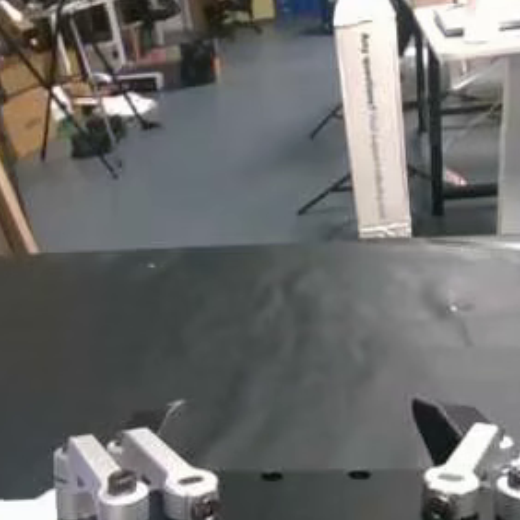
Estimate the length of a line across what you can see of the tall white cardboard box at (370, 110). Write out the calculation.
Actual size ≈ 11.5 cm
Edges: (343, 113), (402, 108)
Apparent size = √((402 − 343)² + (113 − 108)²) = 59 px
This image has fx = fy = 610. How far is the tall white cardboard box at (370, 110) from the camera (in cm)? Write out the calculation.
Depth = focal length × actual size / apparent size = 610 × 11.5 / 59 = 118.9 cm
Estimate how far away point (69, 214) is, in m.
2.981
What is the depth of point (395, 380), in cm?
40.2
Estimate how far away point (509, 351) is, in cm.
40.7
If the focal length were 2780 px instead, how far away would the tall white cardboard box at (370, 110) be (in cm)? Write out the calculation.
Depth = focal length × actual size / apparent size = 2780 × 11.5 / 59 = 541.9 cm
